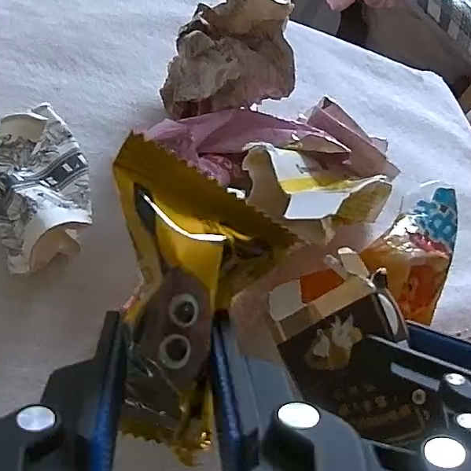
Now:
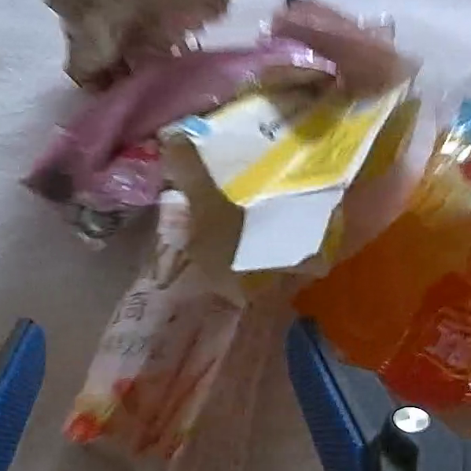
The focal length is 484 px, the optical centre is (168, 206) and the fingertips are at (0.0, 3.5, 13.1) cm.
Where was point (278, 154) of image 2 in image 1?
[305, 182]
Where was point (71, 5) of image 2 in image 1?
[194, 50]
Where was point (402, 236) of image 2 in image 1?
[363, 262]
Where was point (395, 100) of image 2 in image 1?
[377, 178]
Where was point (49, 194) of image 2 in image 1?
[139, 165]
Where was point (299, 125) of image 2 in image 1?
[315, 176]
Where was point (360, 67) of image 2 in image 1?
[361, 159]
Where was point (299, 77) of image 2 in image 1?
[326, 148]
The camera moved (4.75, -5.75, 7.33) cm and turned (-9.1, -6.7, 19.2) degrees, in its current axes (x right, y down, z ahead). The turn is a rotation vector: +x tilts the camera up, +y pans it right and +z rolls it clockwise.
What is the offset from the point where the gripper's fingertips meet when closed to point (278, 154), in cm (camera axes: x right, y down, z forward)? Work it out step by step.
Same point in image 1: (305, 182)
Lens distortion: small
With the camera's turn undone = (305, 182) rotated by (9.1, 6.7, -19.2) degrees = (342, 45)
Disparity in y = 45 - 154 = -109 px
Pixels from centre = 45 - 206 = -161 px
Depth = (focal length × move down - pixels from centre × move ahead) / disparity = (484 × (-5.75) - (-161) × 7.33) / (-109) = (-2783 - (-1180.13)) / (-109) = -1602.87 / (-109) = 14.7 cm
Right of the camera = (x - centre x) × depth / focal length = (278 - 168) × 14.7 / 484 = 3.3 cm
Down from the camera = (y - centre y) × depth / focal length = (154 - 206) × 14.7 / 484 = -1.6 cm
From the fingertips = (right, down, depth) - fingertips = (3.3, -1.6, 14.7) - (0.0, 3.5, 13.1) = (3.3, -5.1, 1.6) cm
Between the fingers? no
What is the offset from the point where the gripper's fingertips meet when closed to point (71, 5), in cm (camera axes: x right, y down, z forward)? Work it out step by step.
Same point in image 1: (194, 50)
Lens distortion: large, but it mostly cancels out here
With the camera's turn undone = (194, 50) rotated by (9.1, 6.7, -19.2) degrees = (184, -50)
Disparity in x = 184 - 71 = 113 px
Pixels from centre = 184 - 168 = 16 px
Depth = (focal length × move right - pixels from centre × move ahead) / disparity = (484 × 4.75 - 16 × 7.33) / 113 = (2299 - 117.28) / 113 = 2181.72 / 113 = 19.3 cm
Right of the camera ≈ -4.2 cm
Down from the camera ≈ -8.7 cm
From the fingertips = (right, down, depth) - fingertips = (-4.2, -8.7, 19.3) - (0.0, 3.5, 13.1) = (-4.2, -12.2, 6.2) cm
Between the fingers? no
